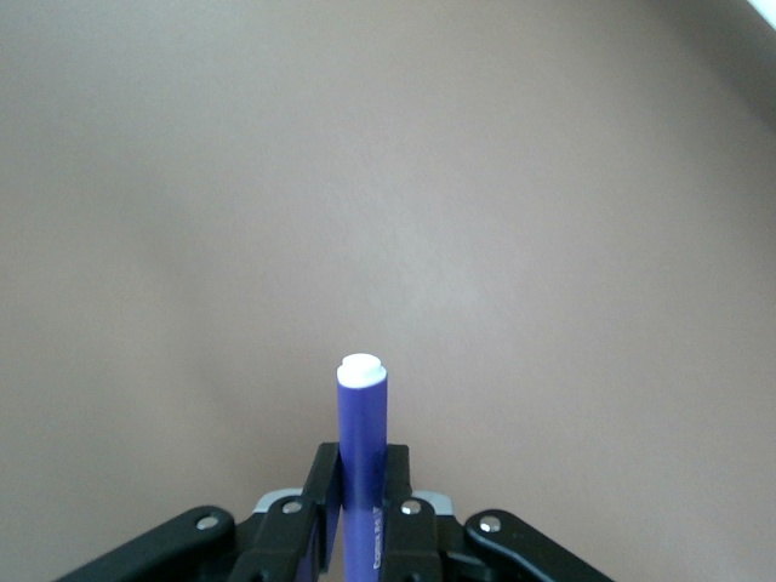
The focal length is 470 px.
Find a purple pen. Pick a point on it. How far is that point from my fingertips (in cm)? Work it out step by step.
Where the fingertips would meet: pixel (362, 473), depth ≈ 16.4 cm
Purple pen: pixel (361, 376), depth ≈ 14.1 cm
Forward = object depth - fingertip depth = 14.1 - 16.4 = -2.3 cm
Right of the fingertips ≈ 0.1 cm
Down from the fingertips ≈ -3.8 cm
Distance = √(forward² + right² + down²) = √((-2.3)² + 0.1² + (-3.8)²) = 4.4 cm
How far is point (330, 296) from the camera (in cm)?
33.8
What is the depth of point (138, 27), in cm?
36.3
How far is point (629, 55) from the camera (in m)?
0.356
